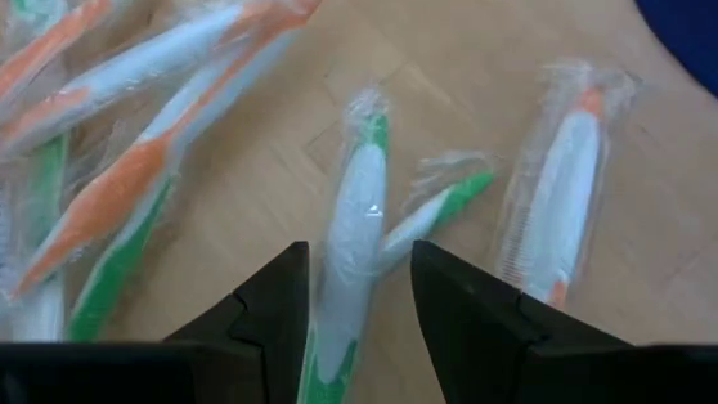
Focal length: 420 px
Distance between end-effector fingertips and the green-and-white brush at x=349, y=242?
0.4 cm

